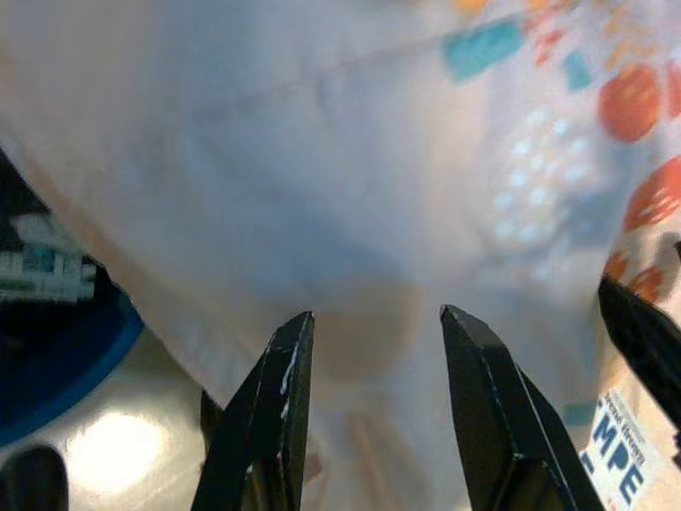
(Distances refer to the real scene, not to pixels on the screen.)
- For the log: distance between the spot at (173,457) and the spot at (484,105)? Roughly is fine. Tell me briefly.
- ~612 mm
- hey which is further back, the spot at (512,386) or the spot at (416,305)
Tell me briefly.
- The spot at (416,305).
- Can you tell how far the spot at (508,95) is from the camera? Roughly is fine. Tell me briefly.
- I'd say 124 mm.
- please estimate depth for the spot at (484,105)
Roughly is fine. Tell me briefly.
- The spot at (484,105) sits about 122 mm away.
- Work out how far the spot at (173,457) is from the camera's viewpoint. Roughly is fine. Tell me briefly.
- Maybe 576 mm.
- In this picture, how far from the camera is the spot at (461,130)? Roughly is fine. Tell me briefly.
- It's roughly 120 mm from the lens.
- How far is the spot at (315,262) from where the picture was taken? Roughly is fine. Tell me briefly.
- It's about 112 mm away.
